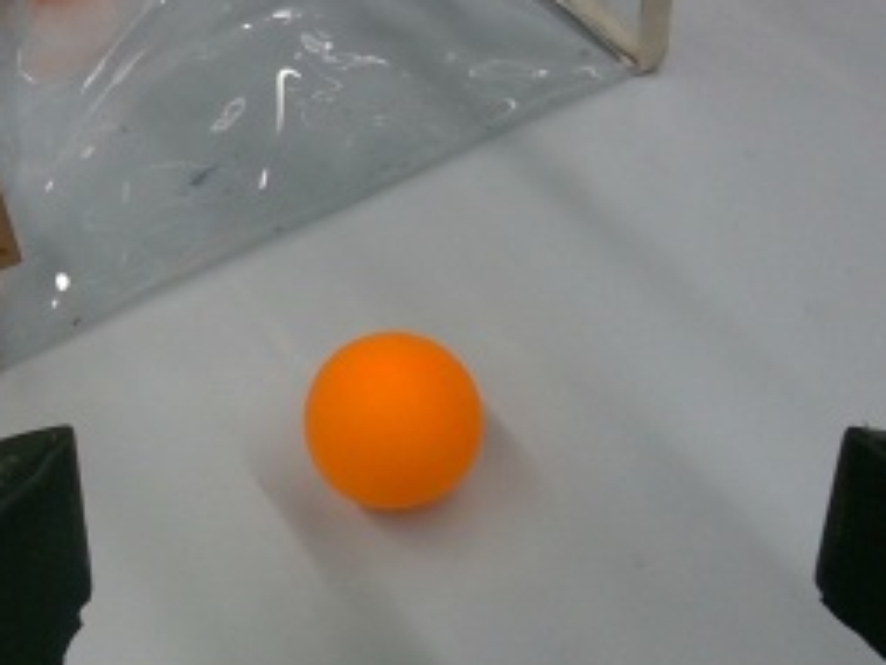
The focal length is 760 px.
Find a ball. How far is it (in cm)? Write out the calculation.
Location: (393, 418)
Opposite edges: (395, 330), (395, 512)
Apparent size = 512 - 330 = 182 px
True size ≈ 3.9 cm
Distance from the camera = focal length * true size / apparent size = 760 * 3.9 / 182 = 16.3 cm
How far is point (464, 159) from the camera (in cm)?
24.4
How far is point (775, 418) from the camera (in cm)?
19.5
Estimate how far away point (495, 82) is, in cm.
26.3
